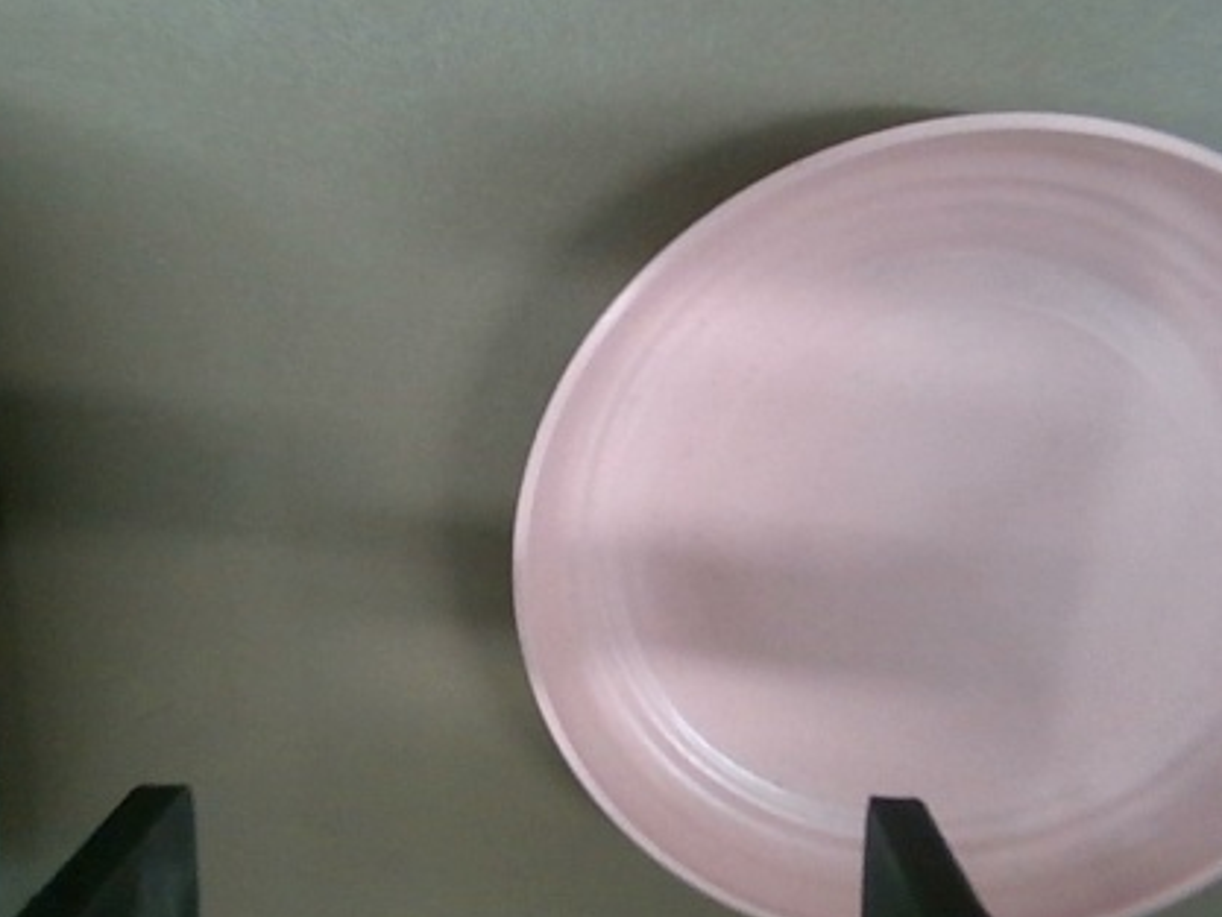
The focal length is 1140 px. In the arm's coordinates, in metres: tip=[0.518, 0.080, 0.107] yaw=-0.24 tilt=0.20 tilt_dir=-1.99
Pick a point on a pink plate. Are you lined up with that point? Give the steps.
Pink plate: at (994, 476)
Where the gripper would land: (574, 570)
Error right in the picture ≈ 0.098 m
Error up in the picture ≈ 0.020 m
Picture right, in the arm's axes = (cos(yaw), sin(yaw)) = (cos(-0.24), sin(-0.24)) = (0.971, -0.238)
Picture up, in the arm's axes = (-sin(yaw), cos(yaw)) = (0.238, 0.971)
Move = error right × picture right + error up × picture up = 0.098 × (0.971, -0.238) + 0.020 × (0.238, 0.971) = (0.100, -0.004) m
New position = tip + move = (0.518, 0.080) + (0.100, -0.004) = (0.618, 0.076) m
Length of the move = √(0.100² + (-0.004)²) = 0.100 m
Lined up (within 0.02 m)? 0.100 ≥ 0.02, so no
